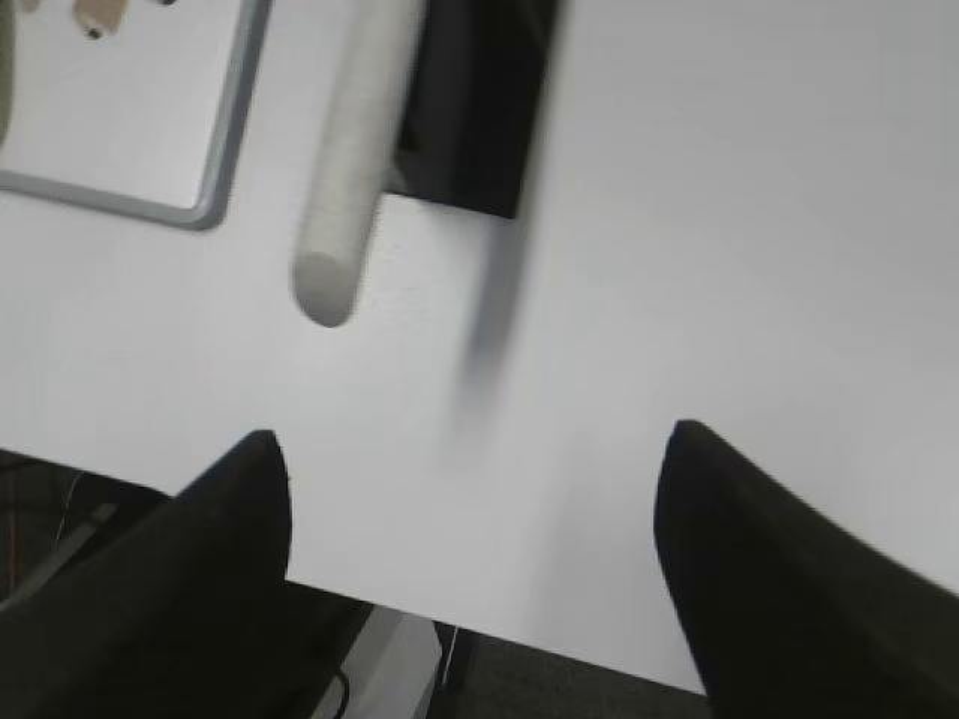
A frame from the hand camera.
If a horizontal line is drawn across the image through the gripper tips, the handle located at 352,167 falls above it.
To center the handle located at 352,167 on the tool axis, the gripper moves 0.8 inches to the left and 1.9 inches up.
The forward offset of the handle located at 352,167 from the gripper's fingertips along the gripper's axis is 1.0 inches.
